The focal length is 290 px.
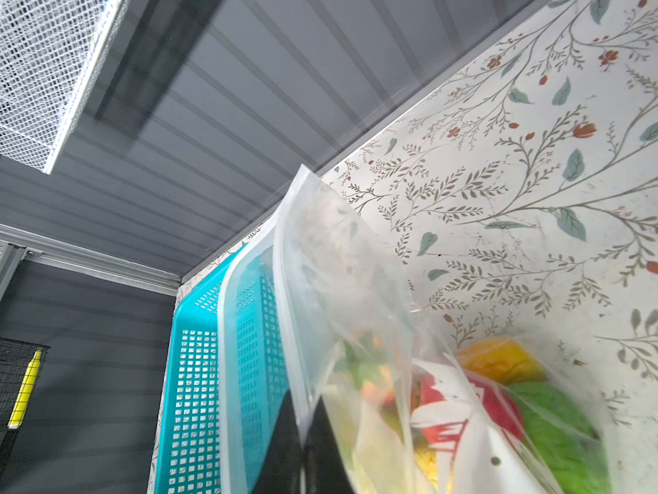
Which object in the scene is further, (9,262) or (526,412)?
(9,262)

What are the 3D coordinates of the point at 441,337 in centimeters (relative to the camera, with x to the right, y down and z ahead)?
(11.8, 9.0, 31.9)

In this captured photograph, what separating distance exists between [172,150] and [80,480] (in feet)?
2.189

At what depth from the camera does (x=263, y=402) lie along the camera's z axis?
0.307 meters

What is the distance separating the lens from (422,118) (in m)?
0.426

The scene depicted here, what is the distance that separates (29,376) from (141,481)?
0.357m

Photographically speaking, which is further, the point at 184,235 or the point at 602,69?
the point at 184,235

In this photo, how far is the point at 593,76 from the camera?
0.305 m

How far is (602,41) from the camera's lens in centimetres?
30.9

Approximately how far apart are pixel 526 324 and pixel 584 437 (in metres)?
0.081

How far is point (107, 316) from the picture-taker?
70.6cm

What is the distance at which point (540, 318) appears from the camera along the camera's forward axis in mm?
273

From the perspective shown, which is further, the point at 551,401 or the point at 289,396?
the point at 551,401

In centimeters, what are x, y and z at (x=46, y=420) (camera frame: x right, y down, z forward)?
(-59.0, 34.0, 55.3)

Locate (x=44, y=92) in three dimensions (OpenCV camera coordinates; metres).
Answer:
(-0.300, -0.153, 0.273)

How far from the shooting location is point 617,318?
244mm

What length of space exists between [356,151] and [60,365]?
0.775 metres

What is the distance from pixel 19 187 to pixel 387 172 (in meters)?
0.694

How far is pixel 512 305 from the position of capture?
0.289m

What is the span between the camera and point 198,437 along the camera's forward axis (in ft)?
1.497

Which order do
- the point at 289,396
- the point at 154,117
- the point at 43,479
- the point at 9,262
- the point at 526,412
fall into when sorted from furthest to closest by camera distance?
the point at 9,262
the point at 43,479
the point at 154,117
the point at 526,412
the point at 289,396

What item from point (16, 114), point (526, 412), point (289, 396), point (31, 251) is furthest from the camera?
point (31, 251)

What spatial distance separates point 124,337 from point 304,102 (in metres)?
0.719
